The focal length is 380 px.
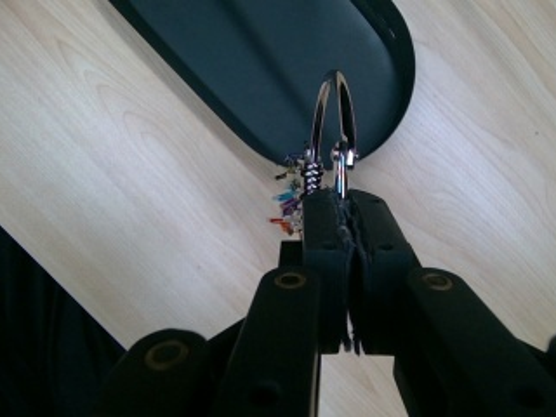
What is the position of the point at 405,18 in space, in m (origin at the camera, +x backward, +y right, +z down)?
(-0.308, 0.108, -0.160)

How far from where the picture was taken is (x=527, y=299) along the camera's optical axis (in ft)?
1.056

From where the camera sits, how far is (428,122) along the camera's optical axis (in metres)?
0.314

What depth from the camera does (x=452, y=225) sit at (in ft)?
1.046

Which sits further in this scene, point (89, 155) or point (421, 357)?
point (89, 155)

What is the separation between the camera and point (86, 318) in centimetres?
41.0

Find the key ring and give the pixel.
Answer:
(334, 122)

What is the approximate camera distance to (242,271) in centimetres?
32.8

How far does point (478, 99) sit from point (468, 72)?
0.083 feet

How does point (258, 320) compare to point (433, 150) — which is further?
point (433, 150)

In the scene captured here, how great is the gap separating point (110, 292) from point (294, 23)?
0.897ft

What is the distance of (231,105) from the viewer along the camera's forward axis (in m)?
0.317

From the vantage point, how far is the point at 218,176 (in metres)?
0.323

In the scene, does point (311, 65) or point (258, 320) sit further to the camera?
point (311, 65)

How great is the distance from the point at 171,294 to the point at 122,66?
19.3 cm

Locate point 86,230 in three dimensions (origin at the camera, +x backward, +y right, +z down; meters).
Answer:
(-0.331, -0.160, 0.018)

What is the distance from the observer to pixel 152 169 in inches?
12.77

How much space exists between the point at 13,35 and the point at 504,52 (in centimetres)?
40.6
